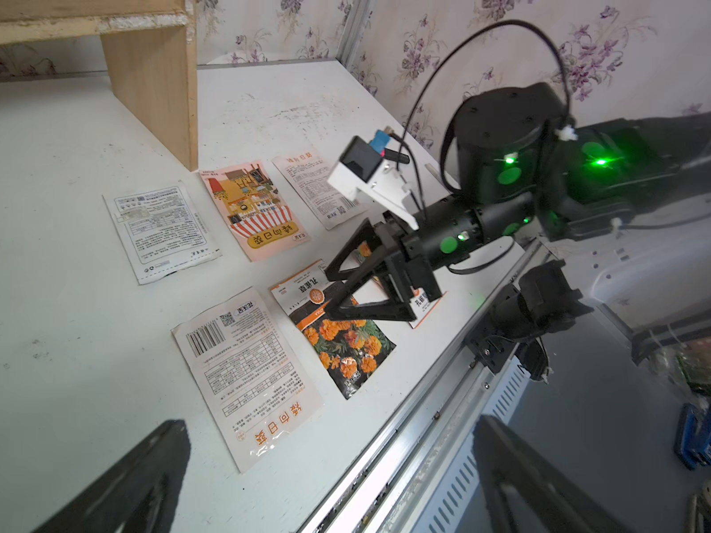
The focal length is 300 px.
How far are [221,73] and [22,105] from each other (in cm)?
34.0

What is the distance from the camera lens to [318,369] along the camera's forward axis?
0.395 metres

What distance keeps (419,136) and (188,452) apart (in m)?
0.919

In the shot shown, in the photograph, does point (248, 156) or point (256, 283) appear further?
point (248, 156)

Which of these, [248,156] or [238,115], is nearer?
[248,156]

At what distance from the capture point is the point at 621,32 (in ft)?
1.906

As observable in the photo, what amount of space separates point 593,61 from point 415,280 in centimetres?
66.3

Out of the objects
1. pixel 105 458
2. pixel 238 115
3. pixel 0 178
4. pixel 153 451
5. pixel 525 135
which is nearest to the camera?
pixel 153 451

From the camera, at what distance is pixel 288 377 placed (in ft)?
1.217

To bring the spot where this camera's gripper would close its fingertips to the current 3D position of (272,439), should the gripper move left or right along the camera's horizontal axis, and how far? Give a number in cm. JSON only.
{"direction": "left", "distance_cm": 8.8}

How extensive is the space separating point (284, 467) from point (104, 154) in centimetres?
47.6

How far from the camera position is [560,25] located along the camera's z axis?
2.047 feet

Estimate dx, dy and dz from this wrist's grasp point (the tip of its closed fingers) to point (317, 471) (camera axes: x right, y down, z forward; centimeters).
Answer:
(-3.6, 16.7, 24.2)

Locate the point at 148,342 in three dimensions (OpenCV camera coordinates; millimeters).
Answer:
(-238, 82, 325)

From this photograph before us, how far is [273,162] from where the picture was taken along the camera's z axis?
546mm

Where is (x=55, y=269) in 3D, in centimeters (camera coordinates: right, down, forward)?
(-34.9, 0.3, 31.9)

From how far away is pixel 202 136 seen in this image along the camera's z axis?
509mm

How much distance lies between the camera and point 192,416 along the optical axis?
311 mm

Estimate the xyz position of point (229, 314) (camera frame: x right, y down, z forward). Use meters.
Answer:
(-0.166, 0.059, 0.379)

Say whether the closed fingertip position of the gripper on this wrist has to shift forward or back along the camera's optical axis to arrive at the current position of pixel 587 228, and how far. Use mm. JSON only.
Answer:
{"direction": "forward", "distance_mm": 159}

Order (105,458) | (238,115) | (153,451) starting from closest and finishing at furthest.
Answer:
1. (153,451)
2. (105,458)
3. (238,115)

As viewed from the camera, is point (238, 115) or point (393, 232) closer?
point (393, 232)

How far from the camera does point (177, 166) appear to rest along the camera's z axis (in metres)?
0.456

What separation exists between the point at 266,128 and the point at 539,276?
550mm

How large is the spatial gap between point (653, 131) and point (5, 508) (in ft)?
1.887

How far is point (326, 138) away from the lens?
2.128ft

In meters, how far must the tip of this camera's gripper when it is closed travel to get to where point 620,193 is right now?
0.269
